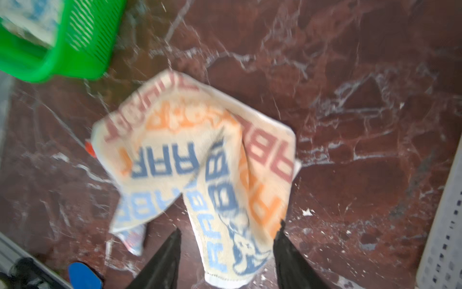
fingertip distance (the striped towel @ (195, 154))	5.1 inches.
